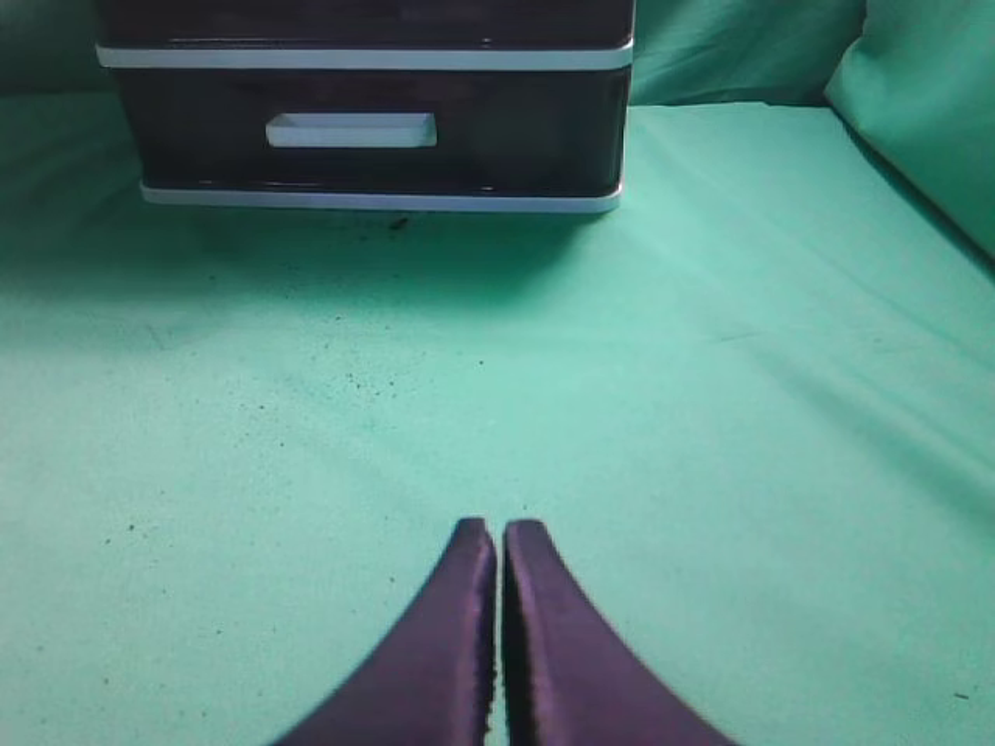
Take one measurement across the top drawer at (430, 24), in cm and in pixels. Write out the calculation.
Actual size ≈ 31.3 cm
Edges: (101, 24), (631, 24)
Size in the image = 631 − 101 = 530 px
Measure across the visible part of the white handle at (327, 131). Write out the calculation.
Actual size ≈ 10.0 cm
Edges: (266, 131), (436, 131)
Size in the image = 436 − 266 = 170 px
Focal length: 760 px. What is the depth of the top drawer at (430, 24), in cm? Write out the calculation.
Distance from the camera = focal length × actual size ÷ size in the image = 760 × 31.3 ÷ 530 = 44.9 cm
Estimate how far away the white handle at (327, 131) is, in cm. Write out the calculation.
Distance from the camera = focal length × actual size ÷ size in the image = 760 × 10.0 ÷ 170 = 44.7 cm
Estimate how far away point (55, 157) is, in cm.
59.1
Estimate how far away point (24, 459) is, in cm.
32.0
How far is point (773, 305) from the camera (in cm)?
39.2
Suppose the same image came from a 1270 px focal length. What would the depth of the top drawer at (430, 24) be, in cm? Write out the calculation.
Distance from the camera = focal length × actual size ÷ size in the image = 1270 × 31.3 ÷ 530 = 75.0 cm
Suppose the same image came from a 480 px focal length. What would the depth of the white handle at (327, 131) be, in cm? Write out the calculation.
Distance from the camera = focal length × actual size ÷ size in the image = 480 × 10.0 ÷ 170 = 28.2 cm
